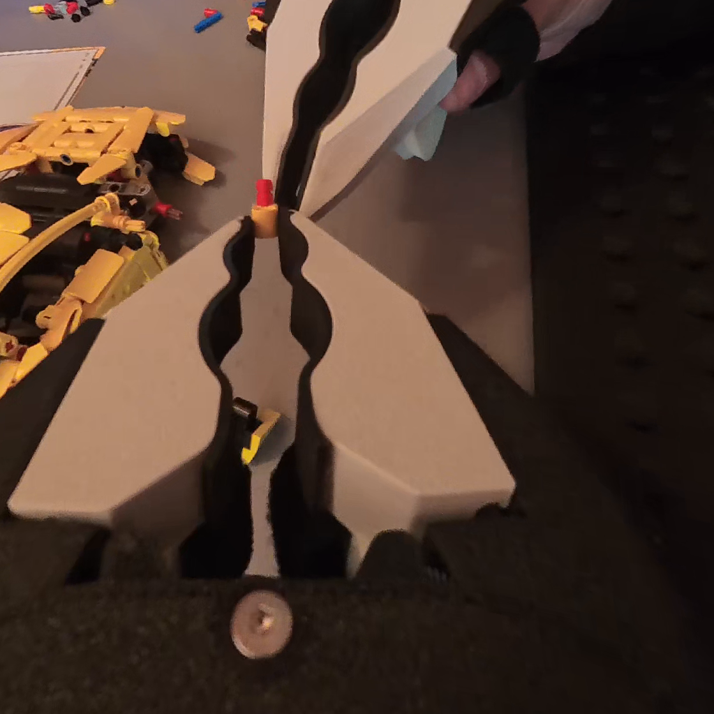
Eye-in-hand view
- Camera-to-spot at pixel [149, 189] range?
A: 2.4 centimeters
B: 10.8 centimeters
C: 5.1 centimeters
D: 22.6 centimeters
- D
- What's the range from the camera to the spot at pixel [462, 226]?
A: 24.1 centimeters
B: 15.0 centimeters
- A
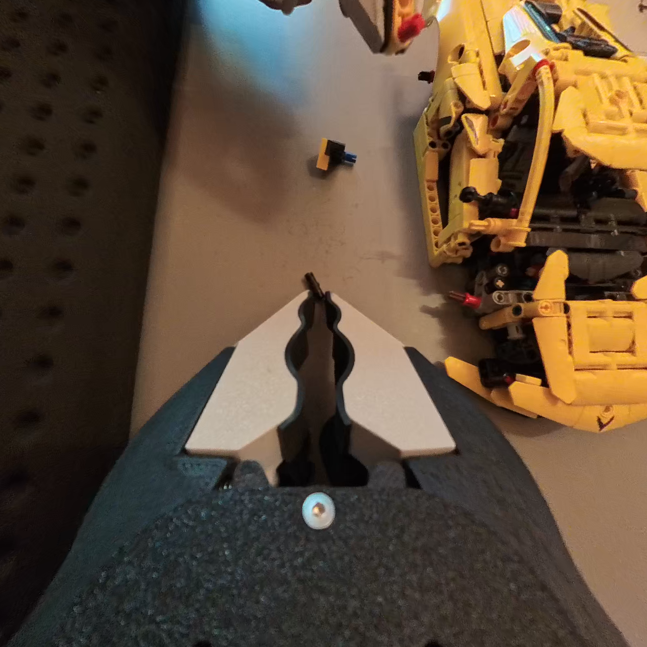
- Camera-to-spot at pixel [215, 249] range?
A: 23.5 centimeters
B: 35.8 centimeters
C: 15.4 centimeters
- C
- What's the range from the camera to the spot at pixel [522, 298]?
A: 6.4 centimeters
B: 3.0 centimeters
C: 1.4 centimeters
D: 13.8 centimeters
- D
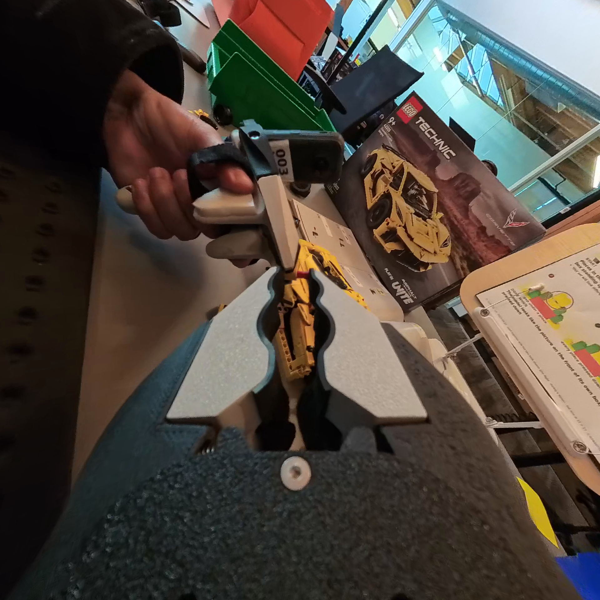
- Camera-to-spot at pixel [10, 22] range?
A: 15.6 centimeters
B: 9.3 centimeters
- A
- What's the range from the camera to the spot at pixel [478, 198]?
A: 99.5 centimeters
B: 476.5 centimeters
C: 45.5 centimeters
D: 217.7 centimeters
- C
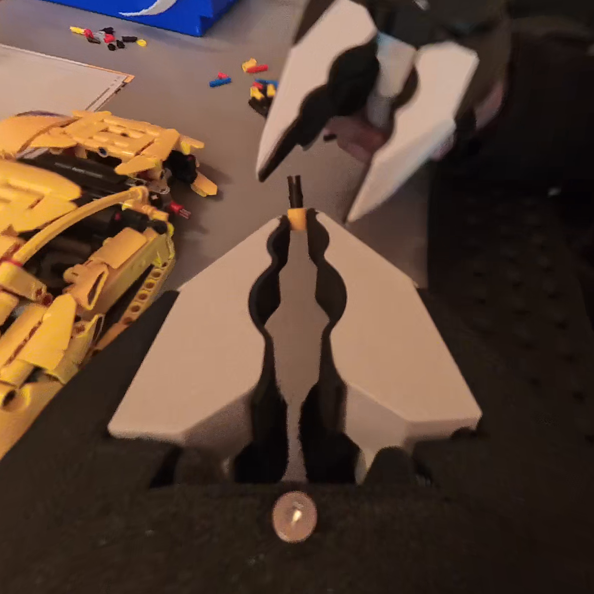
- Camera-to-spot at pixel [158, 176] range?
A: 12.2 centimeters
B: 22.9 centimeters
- B
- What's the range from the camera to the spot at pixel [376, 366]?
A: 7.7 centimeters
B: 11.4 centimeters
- A
